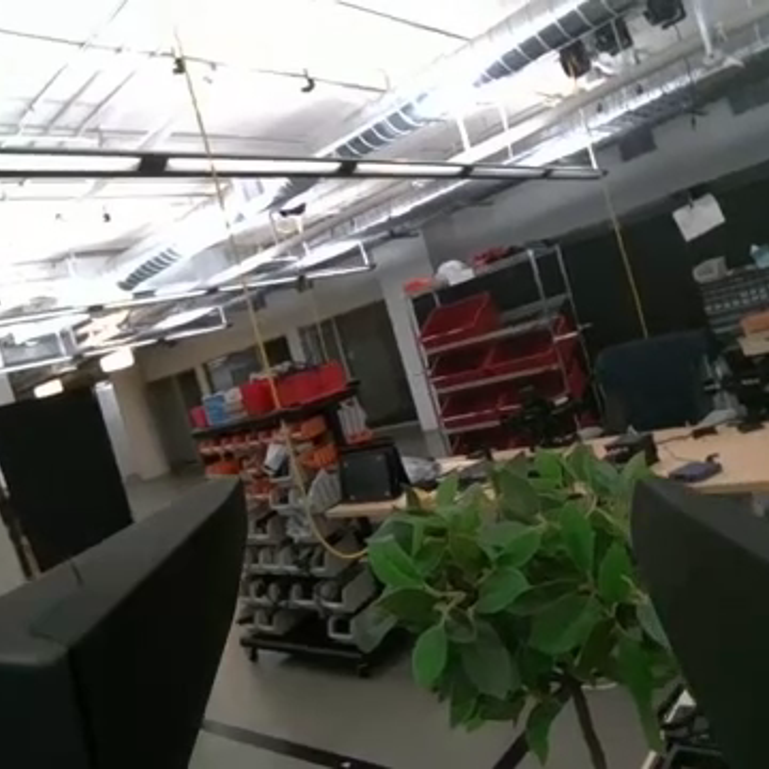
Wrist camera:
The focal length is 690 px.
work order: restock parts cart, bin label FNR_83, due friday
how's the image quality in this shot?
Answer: it's a bit soft and grainy, with the ceiling lights blown out bright white.
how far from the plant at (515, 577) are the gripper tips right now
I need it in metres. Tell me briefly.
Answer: 0.271 meters away.
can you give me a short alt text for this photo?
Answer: tilted view of a workshop from a gripper
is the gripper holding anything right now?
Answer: no, doesn't look like it
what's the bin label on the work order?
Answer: FNR_83
